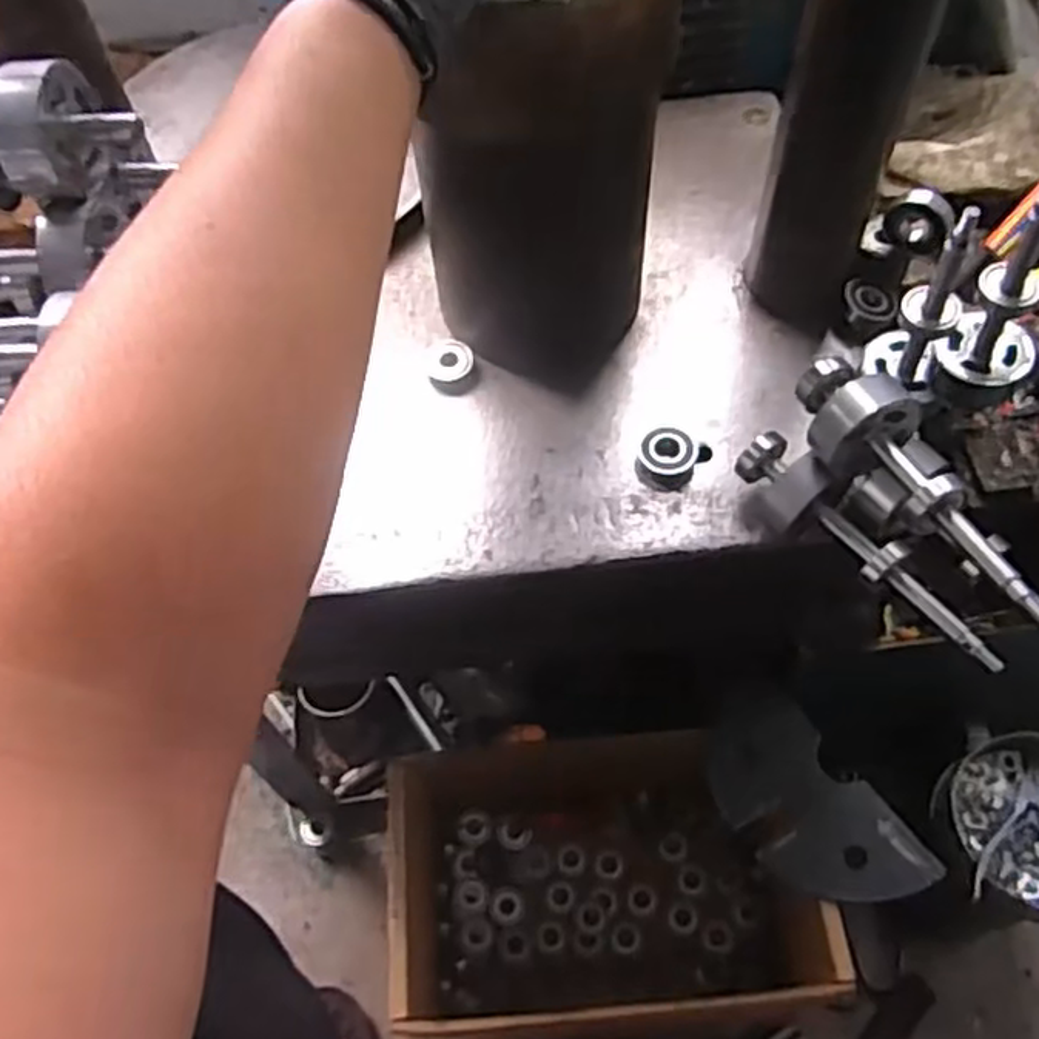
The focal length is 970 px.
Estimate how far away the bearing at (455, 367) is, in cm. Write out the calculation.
Edges: (452, 339), (452, 396)
True span: about 3.6 cm
Span in pixels = 396 - 339 = 57 px
Depth = focal length * true span / span in pixels = 970 * 3.6 / 57 = 61.3 cm
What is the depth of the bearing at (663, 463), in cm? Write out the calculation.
Edges: (667, 427), (667, 491)
True span: about 3.7 cm
Span in pixels = 491 - 427 = 64 px
Depth = focal length * true span / span in pixels = 970 * 3.7 / 64 = 56.1 cm
